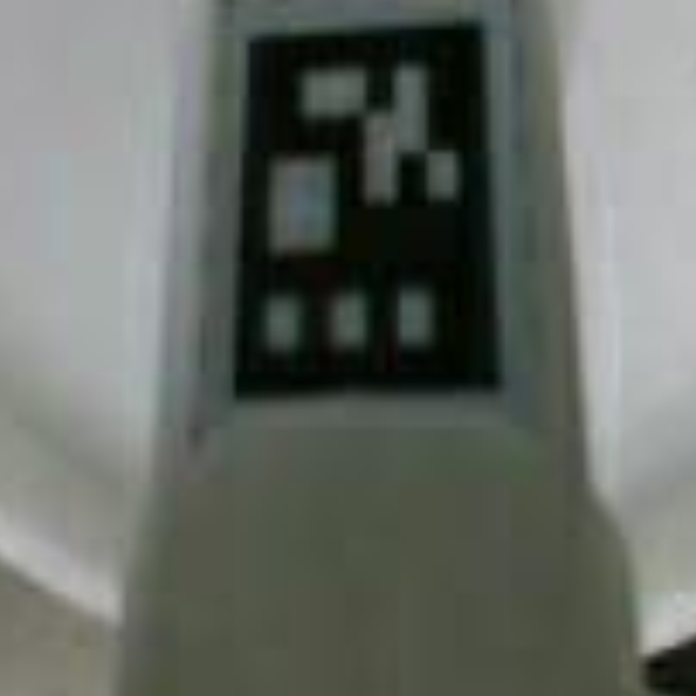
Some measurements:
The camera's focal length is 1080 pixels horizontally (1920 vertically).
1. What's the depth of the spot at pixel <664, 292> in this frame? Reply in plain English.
Measured from the camera, the spot at pixel <664, 292> is 16.9cm away.
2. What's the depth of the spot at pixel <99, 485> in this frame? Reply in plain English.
Measured from the camera, the spot at pixel <99, 485> is 18.5cm away.
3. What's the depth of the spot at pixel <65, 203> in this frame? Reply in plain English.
Measured from the camera, the spot at pixel <65, 203> is 16.4cm away.
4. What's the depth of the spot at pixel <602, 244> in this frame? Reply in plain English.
Measured from the camera, the spot at pixel <602, 244> is 16.5cm away.
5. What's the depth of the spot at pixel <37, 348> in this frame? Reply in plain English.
Measured from the camera, the spot at pixel <37, 348> is 17.5cm away.
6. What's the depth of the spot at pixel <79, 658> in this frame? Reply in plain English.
Measured from the camera, the spot at pixel <79, 658> is 19.6cm away.
